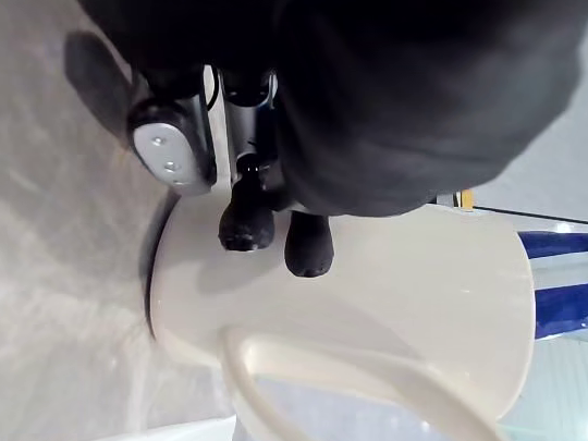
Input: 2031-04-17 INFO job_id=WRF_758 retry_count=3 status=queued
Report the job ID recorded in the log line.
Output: The job ID is WRF_758.
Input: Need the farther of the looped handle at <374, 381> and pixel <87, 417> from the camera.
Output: looped handle at <374, 381>
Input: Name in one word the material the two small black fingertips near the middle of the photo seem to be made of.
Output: Rubber
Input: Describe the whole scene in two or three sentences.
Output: A black gripper with dark fingertips reaches in from the top of the view, in front of a cream mug whose handle faces the bottom of the photo. A mottled grey surface fills the left side, and the mug appears sideways in the view. Blue and white stripes show at the right edge, with a small yellow-orange item near the top of the mug.
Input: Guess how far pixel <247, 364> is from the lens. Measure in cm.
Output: 12.0
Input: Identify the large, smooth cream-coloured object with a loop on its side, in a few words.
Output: A cream-coloured mug
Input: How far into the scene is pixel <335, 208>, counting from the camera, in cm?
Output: 7.8
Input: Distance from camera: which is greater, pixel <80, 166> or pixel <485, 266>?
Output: pixel <485, 266>
